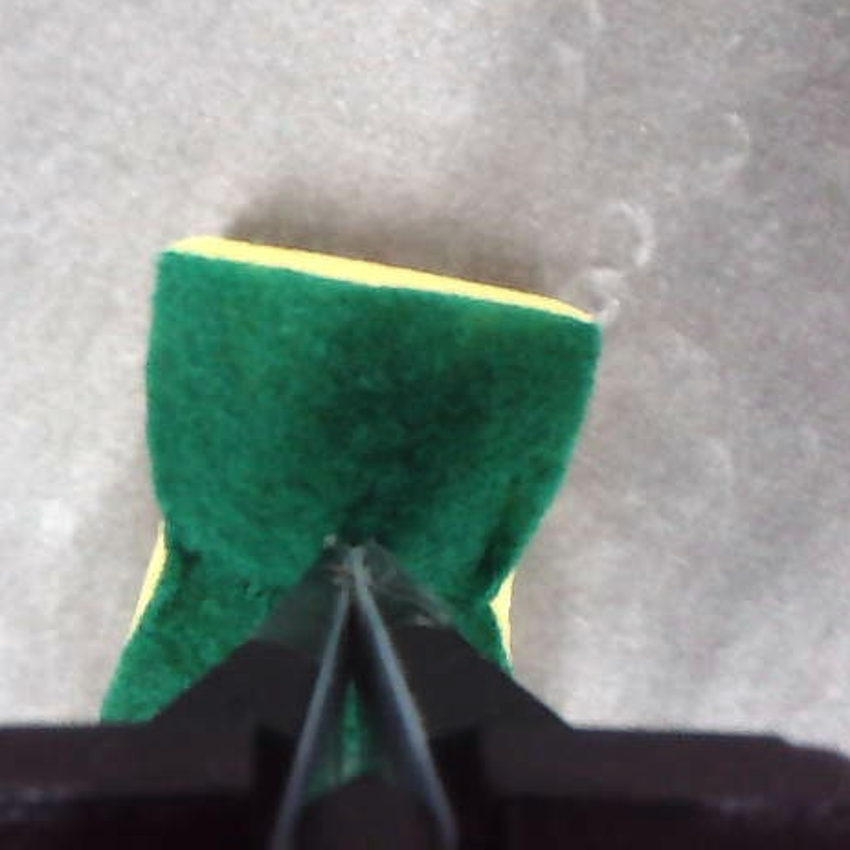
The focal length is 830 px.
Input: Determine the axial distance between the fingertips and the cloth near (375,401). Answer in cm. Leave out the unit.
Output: 0.8
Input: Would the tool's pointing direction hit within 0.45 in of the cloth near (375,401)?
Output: No.
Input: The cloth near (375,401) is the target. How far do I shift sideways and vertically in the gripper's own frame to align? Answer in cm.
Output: right by 0.4; up by 2.6
